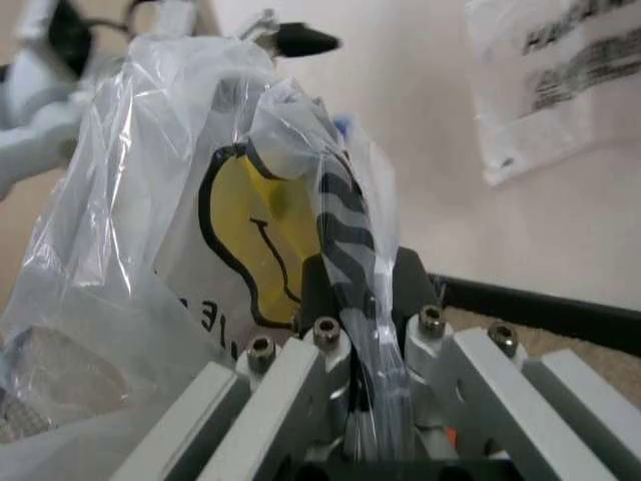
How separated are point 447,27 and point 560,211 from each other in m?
0.237

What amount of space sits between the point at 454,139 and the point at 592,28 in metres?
0.185

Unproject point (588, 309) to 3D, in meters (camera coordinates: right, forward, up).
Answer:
(0.366, 0.432, -0.068)

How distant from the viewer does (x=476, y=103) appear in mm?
382

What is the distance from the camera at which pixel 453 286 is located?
1.938 feet

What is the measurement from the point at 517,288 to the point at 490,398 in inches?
20.41

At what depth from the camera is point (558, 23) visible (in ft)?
1.070

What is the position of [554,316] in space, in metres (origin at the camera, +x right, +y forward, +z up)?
(0.346, 0.468, -0.081)

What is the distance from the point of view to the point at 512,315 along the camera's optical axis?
1.695ft

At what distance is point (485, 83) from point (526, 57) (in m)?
0.042

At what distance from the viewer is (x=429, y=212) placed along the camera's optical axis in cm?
57.8

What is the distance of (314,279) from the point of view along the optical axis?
0.112m

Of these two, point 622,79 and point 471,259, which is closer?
point 622,79

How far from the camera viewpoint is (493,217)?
0.491 meters

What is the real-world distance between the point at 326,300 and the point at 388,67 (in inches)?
19.52

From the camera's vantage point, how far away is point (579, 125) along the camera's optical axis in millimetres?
364

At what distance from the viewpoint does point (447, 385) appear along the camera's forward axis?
0.278ft

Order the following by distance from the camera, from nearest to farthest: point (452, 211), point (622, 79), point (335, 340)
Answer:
1. point (335, 340)
2. point (622, 79)
3. point (452, 211)

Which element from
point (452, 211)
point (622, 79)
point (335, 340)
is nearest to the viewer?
point (335, 340)

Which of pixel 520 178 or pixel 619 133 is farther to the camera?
pixel 520 178

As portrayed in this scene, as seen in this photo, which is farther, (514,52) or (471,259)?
(471,259)

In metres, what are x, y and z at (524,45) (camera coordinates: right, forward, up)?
(0.220, 0.341, 0.156)

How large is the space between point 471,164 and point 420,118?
9.7 cm
